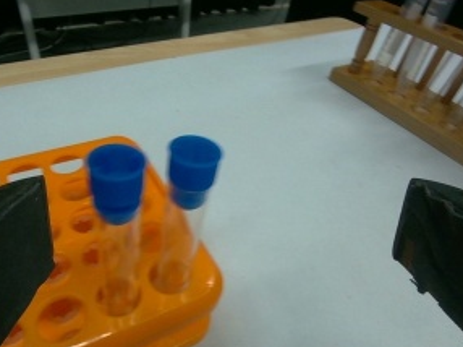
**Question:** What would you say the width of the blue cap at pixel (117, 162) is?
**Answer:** 0.014 m

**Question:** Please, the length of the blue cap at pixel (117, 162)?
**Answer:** 0.023 m

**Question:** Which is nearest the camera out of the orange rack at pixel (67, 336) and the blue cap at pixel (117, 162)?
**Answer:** The blue cap

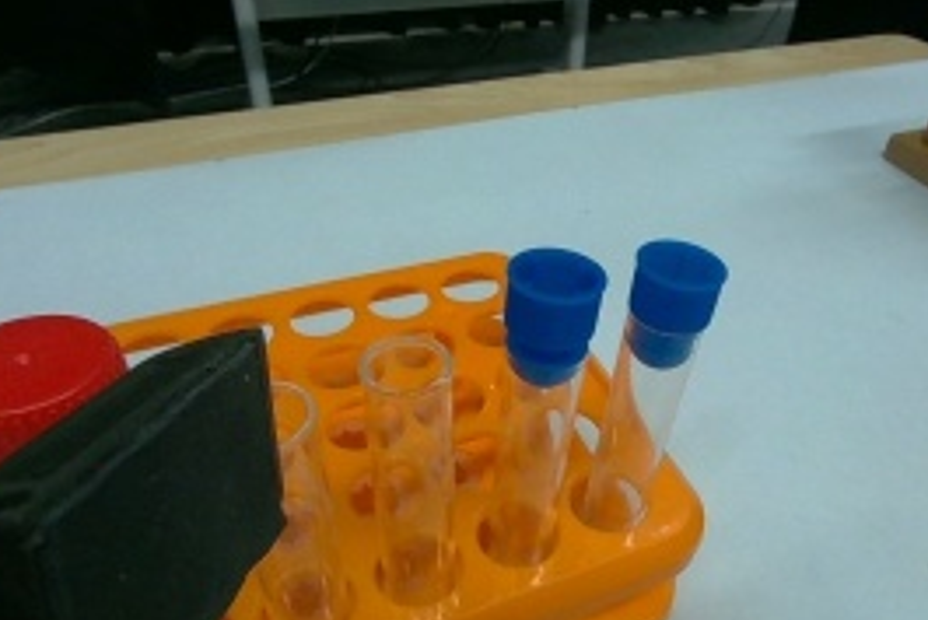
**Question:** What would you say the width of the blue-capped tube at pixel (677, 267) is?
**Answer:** 0.014 m

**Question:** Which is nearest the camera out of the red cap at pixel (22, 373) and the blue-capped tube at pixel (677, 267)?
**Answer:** The red cap

